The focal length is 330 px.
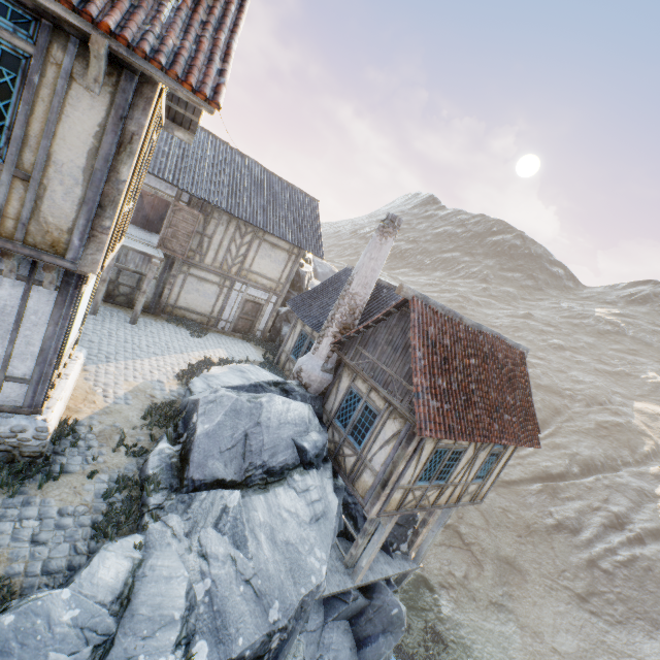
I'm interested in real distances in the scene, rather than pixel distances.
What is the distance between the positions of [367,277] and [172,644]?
383 inches

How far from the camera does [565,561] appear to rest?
23.6m

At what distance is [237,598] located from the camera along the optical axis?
5379mm

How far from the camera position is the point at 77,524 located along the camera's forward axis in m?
5.60

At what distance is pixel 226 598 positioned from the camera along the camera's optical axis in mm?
5301

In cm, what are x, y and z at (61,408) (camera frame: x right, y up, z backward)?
(-539, -158, -662)

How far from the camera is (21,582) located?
458 centimetres

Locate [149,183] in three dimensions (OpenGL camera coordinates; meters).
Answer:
(-7.46, 6.06, -13.61)

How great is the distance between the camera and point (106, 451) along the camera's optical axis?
7.25m

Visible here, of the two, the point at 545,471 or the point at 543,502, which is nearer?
the point at 543,502

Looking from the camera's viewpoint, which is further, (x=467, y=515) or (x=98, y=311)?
(x=467, y=515)

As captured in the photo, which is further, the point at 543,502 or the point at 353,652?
the point at 543,502

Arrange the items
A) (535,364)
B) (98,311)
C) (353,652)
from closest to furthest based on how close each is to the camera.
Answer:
(353,652), (98,311), (535,364)

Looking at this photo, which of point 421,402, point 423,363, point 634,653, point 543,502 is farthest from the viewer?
point 543,502

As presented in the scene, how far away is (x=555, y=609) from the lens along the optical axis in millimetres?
20734

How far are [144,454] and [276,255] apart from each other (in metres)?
12.1

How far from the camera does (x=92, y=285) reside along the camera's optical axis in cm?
740

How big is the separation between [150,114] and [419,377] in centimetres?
770

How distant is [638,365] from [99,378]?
7586cm

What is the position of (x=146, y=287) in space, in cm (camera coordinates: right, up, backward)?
(-741, 173, -1337)

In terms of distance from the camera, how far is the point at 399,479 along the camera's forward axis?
8992 millimetres

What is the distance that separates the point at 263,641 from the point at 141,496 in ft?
11.3

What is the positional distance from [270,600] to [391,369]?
5.98m
